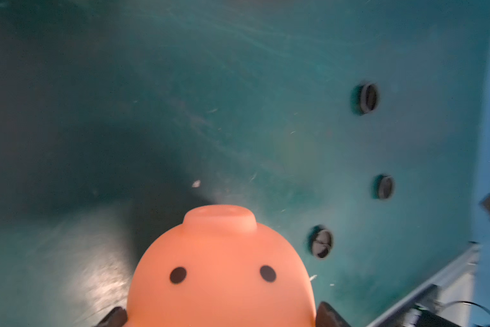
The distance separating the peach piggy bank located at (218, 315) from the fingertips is 0.2 inches.
